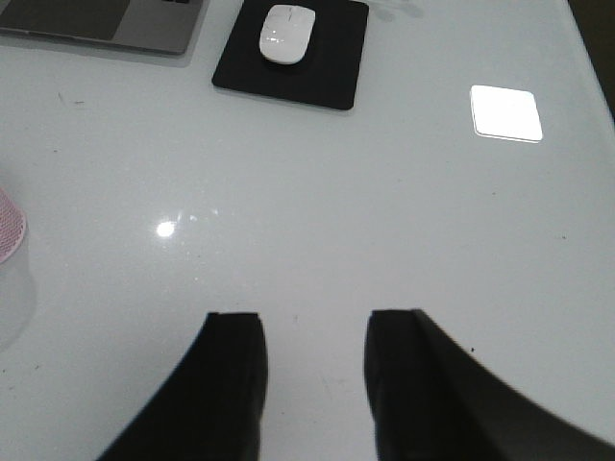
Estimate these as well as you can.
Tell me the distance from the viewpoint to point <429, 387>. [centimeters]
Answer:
8.8 centimeters
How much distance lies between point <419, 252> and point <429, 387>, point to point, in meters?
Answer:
0.368 meters
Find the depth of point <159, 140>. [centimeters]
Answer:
49.1 centimeters
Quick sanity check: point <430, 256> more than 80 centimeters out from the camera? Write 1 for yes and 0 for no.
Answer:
0
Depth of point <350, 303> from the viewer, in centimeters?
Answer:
41.1 centimeters
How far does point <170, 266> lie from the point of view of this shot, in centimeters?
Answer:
41.6 centimeters
